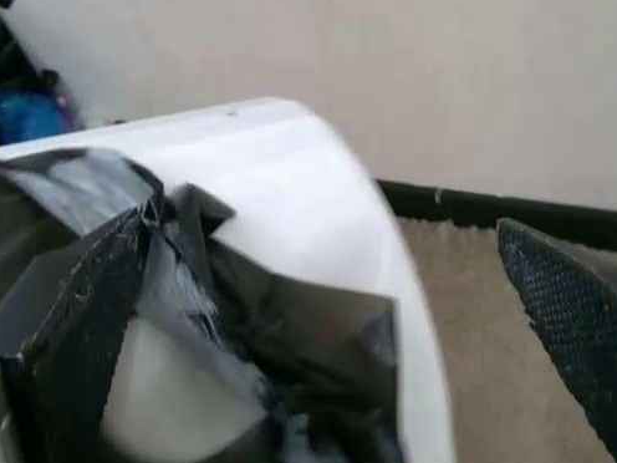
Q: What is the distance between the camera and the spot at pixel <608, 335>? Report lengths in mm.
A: 87 mm
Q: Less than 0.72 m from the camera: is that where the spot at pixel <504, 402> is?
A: Yes
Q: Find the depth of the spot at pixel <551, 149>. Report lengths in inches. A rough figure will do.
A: 20 in
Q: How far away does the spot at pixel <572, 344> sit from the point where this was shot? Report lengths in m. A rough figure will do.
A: 0.10 m
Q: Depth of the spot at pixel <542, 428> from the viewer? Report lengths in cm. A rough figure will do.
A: 49 cm
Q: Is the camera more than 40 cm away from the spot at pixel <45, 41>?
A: Yes
